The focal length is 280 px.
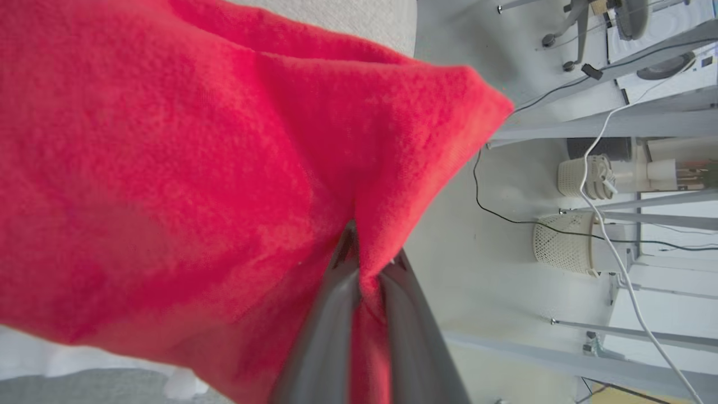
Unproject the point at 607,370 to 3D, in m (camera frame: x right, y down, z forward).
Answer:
(0.588, 0.400, 0.619)

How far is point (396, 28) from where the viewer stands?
25.9 cm

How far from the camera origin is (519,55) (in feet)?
4.457

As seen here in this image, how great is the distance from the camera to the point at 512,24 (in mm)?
1322

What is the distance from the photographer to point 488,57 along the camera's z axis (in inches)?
46.67

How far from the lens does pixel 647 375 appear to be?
0.555 meters

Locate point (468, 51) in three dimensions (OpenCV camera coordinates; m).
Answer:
(0.442, -0.598, 1.094)

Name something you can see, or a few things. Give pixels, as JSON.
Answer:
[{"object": "floor among thin cables", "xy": [497, 239]}]

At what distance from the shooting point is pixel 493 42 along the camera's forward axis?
121.5cm

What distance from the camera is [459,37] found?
1063mm

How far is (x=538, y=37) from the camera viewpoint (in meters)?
1.506
